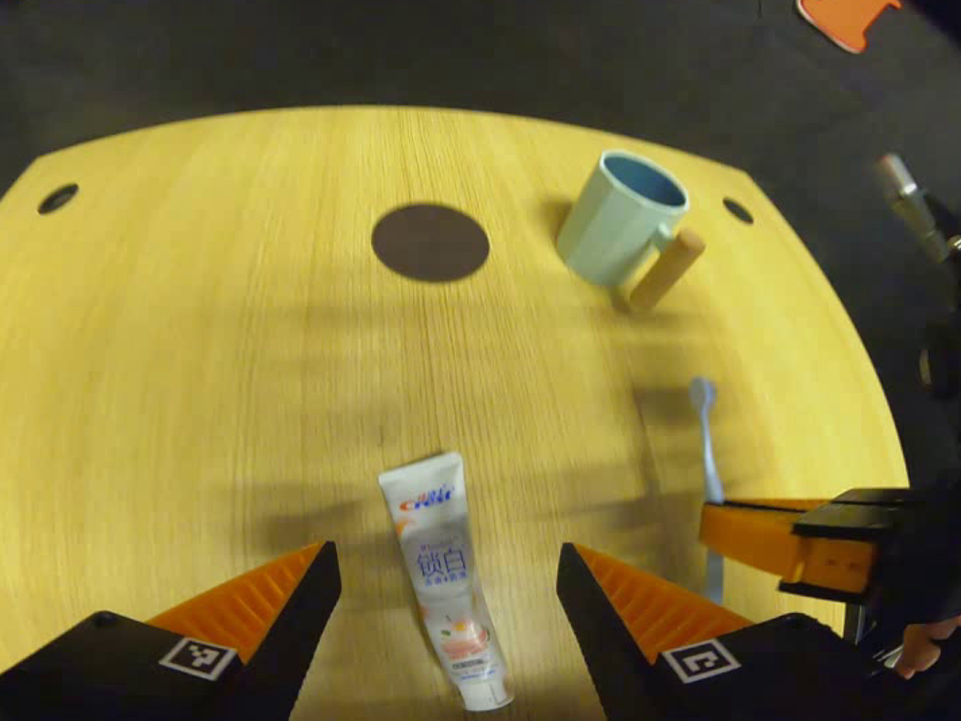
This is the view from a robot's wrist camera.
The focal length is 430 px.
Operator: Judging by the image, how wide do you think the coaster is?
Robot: Around 9.9 centimetres across.
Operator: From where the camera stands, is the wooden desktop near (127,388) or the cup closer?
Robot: The wooden desktop, it seems.
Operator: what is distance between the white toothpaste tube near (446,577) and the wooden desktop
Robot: It comes to 25.0 centimetres.
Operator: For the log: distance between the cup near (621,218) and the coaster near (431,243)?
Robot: Estimated: 15.5 centimetres.
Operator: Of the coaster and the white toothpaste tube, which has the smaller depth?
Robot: Looks like the white toothpaste tube.
